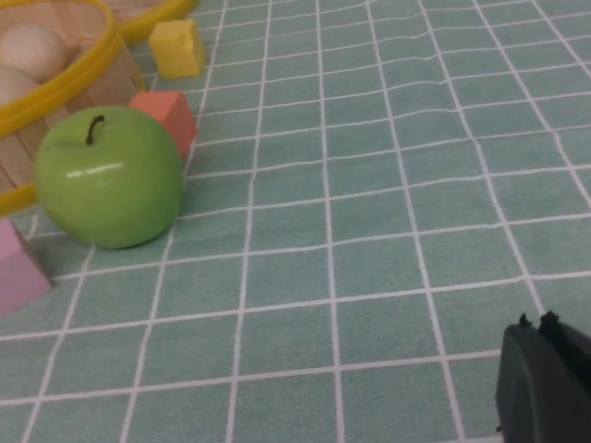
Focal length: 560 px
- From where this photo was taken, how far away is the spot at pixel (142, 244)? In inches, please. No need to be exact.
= 14
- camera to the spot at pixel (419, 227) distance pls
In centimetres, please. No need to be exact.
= 31
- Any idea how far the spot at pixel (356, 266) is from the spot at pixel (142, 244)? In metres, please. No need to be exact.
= 0.14
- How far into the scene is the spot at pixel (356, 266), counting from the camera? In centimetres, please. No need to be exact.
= 30
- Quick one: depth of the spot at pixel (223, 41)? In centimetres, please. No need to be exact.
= 53
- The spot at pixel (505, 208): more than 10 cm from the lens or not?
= yes
